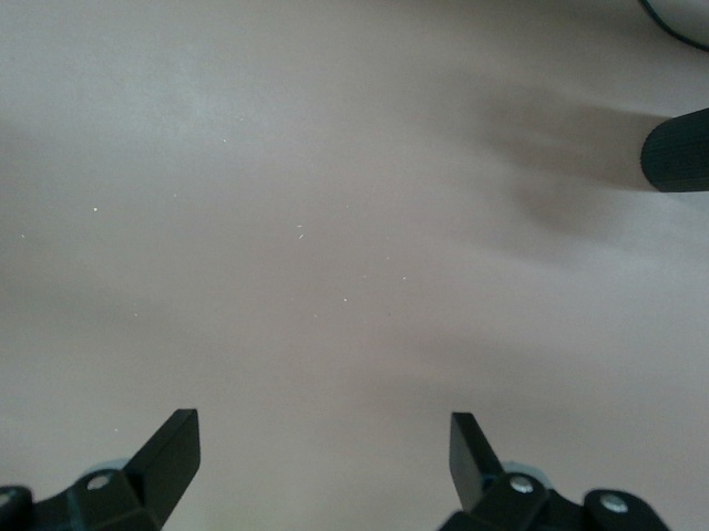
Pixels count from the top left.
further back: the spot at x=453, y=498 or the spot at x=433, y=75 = spot at x=453, y=498
